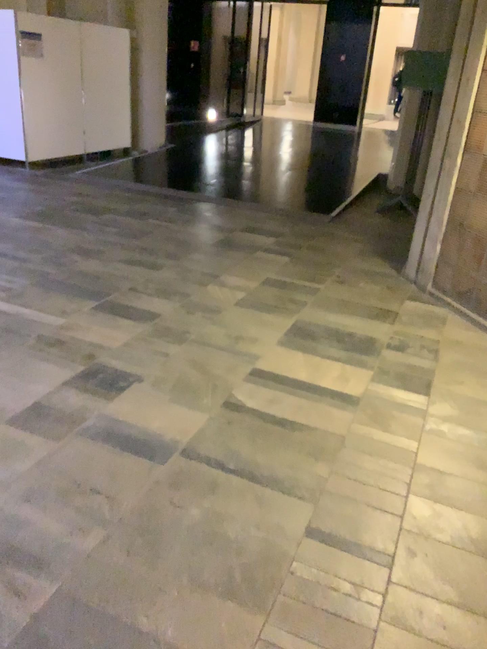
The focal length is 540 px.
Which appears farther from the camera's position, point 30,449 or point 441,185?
point 441,185

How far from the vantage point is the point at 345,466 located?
2.26 meters

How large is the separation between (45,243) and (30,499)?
10.4 ft

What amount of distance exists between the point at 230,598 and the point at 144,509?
46 centimetres

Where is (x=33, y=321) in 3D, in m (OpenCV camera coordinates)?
(-1.26, 0.03, 3.27)

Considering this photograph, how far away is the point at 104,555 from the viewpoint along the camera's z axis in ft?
5.76

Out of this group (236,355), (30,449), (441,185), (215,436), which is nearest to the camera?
(30,449)

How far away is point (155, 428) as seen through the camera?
2.40 meters

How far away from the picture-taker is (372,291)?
13.7 feet

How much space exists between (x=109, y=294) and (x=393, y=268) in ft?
7.91

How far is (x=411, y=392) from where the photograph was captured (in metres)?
2.83

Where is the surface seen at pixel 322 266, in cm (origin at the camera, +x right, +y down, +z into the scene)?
(67, -43, 461)

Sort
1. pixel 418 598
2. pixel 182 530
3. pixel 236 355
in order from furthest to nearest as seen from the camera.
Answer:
pixel 236 355 > pixel 182 530 > pixel 418 598

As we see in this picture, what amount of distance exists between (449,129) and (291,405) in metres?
2.41

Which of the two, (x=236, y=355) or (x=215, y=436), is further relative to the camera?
(x=236, y=355)

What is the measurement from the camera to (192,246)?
488 centimetres

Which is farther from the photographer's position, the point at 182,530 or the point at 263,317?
the point at 263,317

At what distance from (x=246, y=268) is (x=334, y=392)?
186cm

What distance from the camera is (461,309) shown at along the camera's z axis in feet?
12.6

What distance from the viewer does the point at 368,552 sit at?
6.07ft

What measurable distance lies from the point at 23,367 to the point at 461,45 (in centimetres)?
349

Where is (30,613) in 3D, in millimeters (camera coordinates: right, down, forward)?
(-607, 848, 1557)

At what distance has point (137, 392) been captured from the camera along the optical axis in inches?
104
